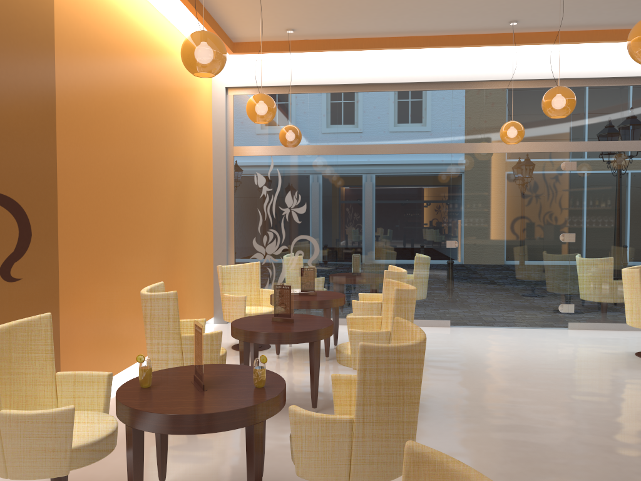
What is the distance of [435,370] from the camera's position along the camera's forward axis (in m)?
5.72

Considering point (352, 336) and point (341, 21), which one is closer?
point (352, 336)

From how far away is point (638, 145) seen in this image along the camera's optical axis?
25.1 ft

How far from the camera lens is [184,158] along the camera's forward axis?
702 centimetres

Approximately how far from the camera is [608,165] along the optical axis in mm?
7721

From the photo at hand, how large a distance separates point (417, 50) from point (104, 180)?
469 cm

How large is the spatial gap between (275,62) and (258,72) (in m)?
0.28

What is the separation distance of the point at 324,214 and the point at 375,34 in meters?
2.56

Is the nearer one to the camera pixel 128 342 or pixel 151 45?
pixel 128 342

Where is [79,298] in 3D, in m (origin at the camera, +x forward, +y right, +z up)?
(4.57, -1.98, -0.48)

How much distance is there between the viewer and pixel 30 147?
3.91m

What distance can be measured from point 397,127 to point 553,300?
10.8 ft

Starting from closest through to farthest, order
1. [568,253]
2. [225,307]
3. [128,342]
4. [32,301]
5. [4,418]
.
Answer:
1. [4,418]
2. [32,301]
3. [128,342]
4. [225,307]
5. [568,253]

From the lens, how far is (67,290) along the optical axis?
14.4ft

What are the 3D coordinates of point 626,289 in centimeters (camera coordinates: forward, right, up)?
(629, 346, -56)

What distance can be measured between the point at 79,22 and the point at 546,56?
6020 millimetres

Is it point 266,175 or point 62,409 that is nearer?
point 62,409

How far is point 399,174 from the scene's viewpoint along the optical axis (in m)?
8.02

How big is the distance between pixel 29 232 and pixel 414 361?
2891mm

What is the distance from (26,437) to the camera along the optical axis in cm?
254

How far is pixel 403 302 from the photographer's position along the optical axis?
173 inches

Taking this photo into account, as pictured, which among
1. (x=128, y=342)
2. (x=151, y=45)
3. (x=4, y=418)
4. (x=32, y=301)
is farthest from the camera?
(x=151, y=45)

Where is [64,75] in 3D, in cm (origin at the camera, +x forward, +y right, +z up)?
(433, -200, 129)
